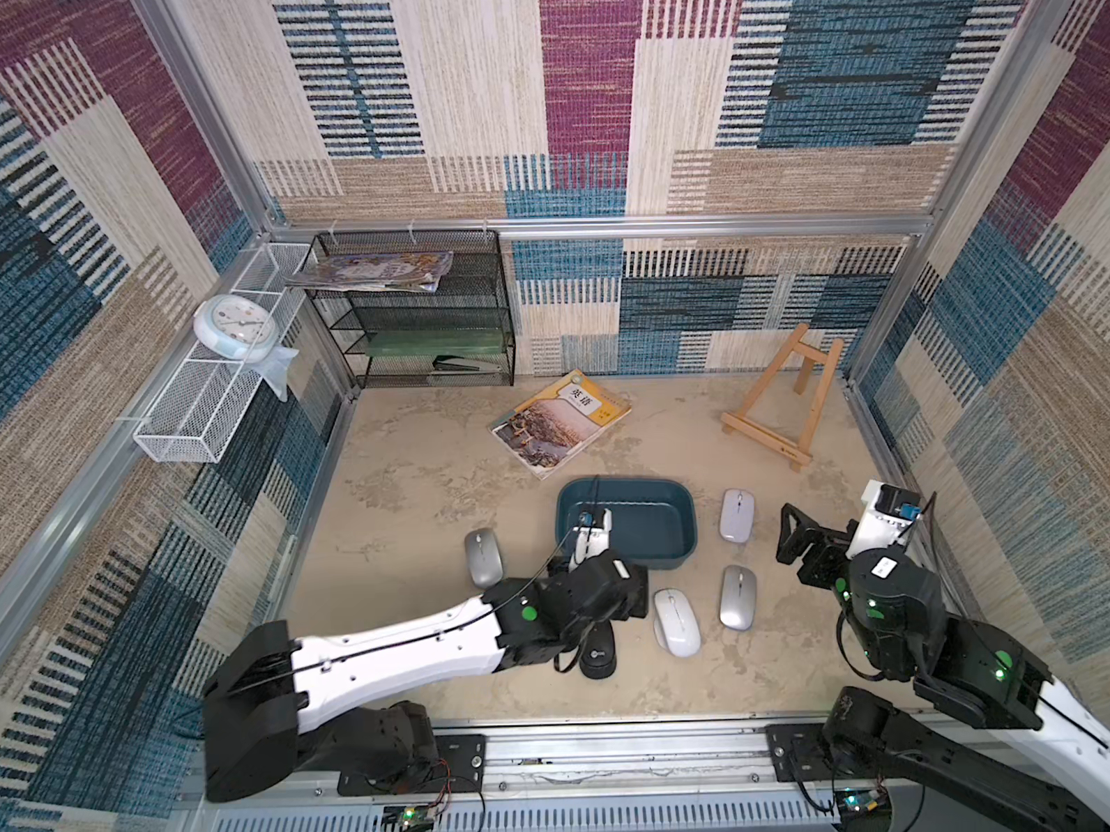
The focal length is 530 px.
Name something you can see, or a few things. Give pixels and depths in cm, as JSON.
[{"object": "black wire mesh shelf", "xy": [458, 334], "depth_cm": 113.8}, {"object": "magazine on shelf top", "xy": [417, 271], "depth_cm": 88.7}, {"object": "small wooden easel", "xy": [754, 432], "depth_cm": 106.5}, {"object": "black stapler on shelf", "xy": [443, 363], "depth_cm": 110.8}, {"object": "white round clock", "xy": [243, 329], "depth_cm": 76.6}]
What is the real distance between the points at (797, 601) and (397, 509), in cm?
74.9
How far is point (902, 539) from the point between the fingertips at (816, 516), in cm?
13.8
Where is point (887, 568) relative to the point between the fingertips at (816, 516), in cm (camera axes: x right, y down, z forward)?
-2.3, 1.5, -19.9
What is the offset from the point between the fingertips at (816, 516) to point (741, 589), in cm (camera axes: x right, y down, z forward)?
-3.8, 15.5, 19.9
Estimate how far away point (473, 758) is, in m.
0.750
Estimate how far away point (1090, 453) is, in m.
0.689
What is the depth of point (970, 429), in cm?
90.9
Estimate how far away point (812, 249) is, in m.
1.024
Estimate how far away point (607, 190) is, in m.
0.920
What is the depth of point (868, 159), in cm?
88.5
